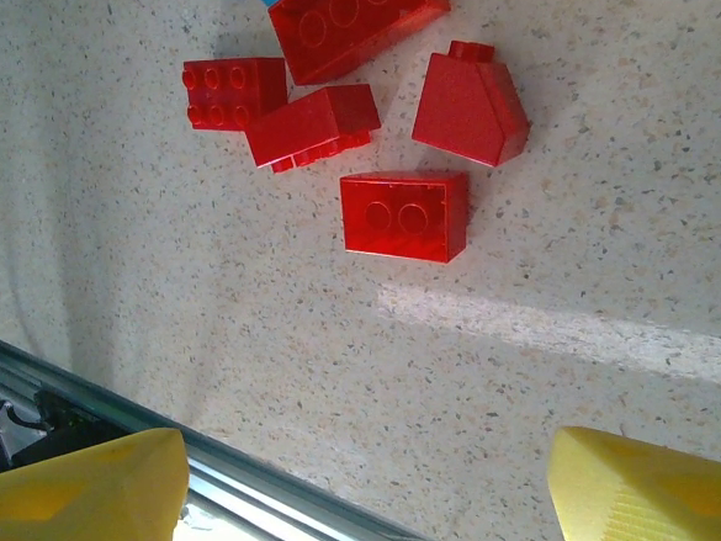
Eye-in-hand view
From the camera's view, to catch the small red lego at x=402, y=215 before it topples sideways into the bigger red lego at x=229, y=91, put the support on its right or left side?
Left.

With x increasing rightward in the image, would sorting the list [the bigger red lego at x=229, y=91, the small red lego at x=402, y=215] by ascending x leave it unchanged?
Yes.

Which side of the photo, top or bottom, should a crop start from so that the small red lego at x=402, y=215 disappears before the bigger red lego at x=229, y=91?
Bottom.

